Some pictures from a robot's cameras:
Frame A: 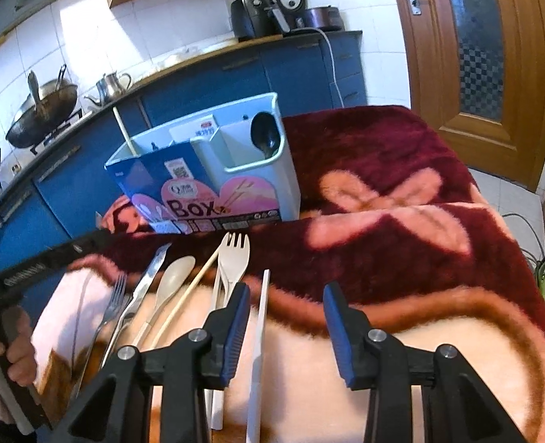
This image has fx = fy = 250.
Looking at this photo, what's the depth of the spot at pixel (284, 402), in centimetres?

11.2

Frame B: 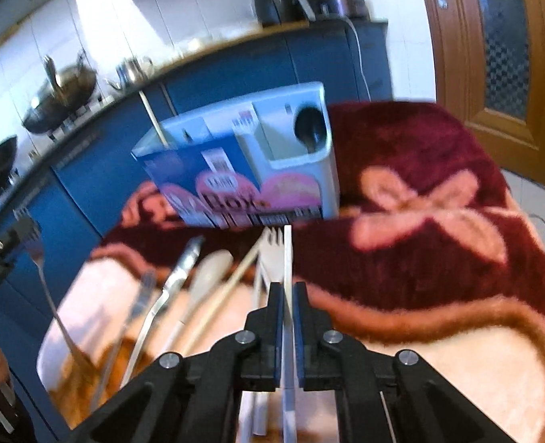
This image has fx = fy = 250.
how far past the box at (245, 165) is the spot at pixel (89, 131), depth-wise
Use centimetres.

28.6

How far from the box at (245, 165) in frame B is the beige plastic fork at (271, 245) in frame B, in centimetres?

6.9

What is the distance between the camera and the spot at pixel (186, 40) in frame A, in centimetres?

96.4

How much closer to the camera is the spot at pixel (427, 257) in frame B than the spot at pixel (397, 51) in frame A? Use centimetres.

82.4

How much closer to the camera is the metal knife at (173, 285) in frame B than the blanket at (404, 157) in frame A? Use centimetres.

4.3

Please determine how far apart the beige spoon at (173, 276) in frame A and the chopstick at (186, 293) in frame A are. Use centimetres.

2.8

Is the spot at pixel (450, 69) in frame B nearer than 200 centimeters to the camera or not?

yes

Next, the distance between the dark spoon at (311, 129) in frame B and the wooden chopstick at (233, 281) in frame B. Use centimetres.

14.6

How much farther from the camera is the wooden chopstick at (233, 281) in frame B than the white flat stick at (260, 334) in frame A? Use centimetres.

4.6

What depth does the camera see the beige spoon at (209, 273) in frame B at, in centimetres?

21.0

